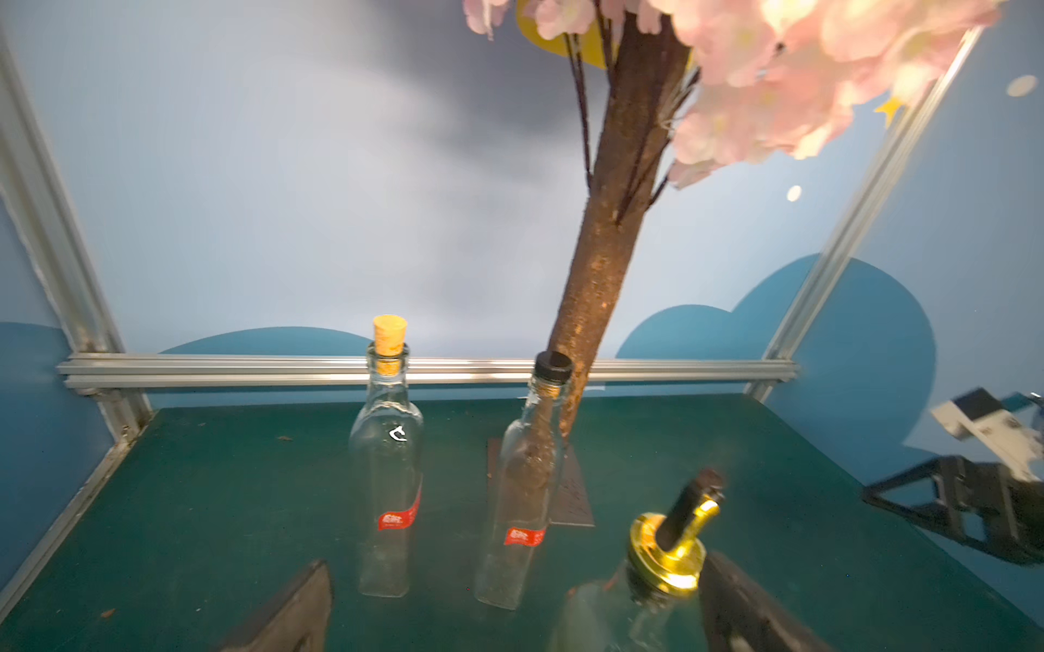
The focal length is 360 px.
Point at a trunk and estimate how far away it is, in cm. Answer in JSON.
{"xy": [650, 55], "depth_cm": 25.6}
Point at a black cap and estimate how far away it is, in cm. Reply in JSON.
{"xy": [708, 483], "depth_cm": 14.4}
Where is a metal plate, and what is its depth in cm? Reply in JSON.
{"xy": [571, 506], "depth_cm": 49.0}
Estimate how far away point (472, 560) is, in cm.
41.2
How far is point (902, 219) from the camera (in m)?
0.632
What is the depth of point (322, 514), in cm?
42.2
